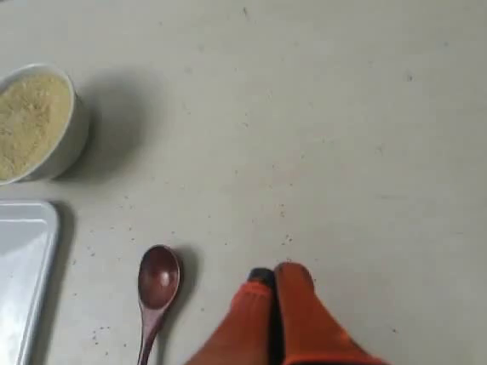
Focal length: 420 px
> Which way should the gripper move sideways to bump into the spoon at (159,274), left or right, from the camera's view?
Left.
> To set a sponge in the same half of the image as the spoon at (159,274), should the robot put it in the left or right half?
Left.
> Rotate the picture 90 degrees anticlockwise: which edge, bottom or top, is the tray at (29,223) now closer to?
Bottom.
